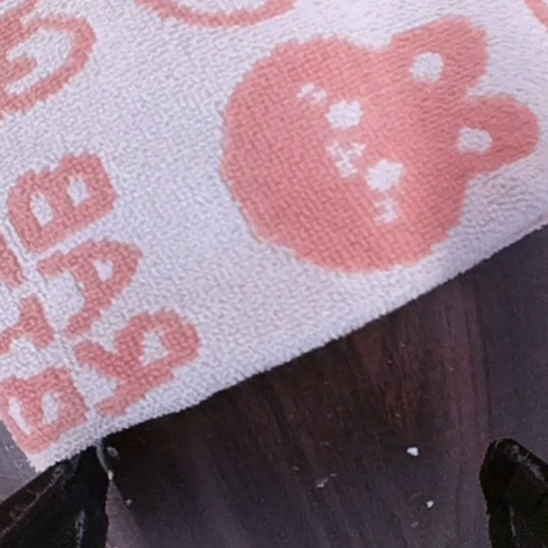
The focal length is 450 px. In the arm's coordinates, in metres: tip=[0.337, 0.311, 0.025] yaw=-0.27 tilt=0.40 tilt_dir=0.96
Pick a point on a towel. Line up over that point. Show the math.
Towel: pixel (187, 149)
Spot straight below the gripper: (290, 454)
Error right in the picture ~ -0.020 m
Error up in the picture ~ 0.072 m
Picture right, in the arm's axes = (cos(yaw), sin(yaw)) = (cos(-0.27), sin(-0.27)) = (0.964, -0.267)
Picture up, in the arm's axes = (-sin(yaw), cos(yaw)) = (0.267, 0.964)
Move = error right * picture right + error up * picture up = -0.020 * (0.964, -0.267) + 0.072 * (0.267, 0.964) = (0.000, 0.075) m
Goal = tip + move = (0.337, 0.311) + (0.000, 0.075) = (0.337, 0.386) m
Length of the move = sqrt(0.000**2 + 0.075**2) = 0.075 m
Already lined up (within 0.02 m)? 0.075 >= 0.02, so no
